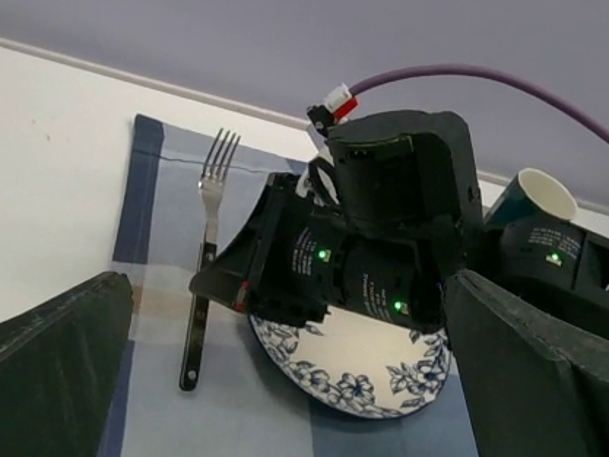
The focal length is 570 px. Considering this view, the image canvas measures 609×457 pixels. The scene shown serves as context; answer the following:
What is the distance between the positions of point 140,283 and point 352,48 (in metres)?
0.414

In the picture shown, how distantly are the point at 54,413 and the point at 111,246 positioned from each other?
431mm

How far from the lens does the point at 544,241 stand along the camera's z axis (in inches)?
11.34

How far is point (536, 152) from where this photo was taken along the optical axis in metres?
0.883

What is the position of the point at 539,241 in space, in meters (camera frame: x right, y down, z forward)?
(0.120, 0.007, 0.289)

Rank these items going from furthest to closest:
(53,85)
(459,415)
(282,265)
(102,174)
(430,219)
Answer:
(53,85) > (102,174) > (459,415) > (282,265) > (430,219)

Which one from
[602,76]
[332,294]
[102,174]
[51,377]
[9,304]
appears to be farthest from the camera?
[602,76]

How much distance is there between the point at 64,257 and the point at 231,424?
20.1cm

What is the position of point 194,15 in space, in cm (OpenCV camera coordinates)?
(-13.1, -25.6, 68.0)

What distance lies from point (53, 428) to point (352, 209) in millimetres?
213

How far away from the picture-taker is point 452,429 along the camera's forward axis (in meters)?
0.524

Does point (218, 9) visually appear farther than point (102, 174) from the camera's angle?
Yes

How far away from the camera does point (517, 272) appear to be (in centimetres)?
27.9

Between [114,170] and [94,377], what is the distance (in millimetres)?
492

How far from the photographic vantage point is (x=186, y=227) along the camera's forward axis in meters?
0.564

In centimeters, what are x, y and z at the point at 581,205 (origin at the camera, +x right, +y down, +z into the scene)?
(46.5, -3.9, 94.8)

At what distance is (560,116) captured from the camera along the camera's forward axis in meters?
0.832

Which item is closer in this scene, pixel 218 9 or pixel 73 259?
pixel 73 259

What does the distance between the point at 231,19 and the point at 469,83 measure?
33.3 centimetres

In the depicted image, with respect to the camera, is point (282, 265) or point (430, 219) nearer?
point (430, 219)

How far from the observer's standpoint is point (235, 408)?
0.457 meters

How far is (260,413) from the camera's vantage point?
0.462 meters

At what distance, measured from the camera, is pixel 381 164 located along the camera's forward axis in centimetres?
28.3
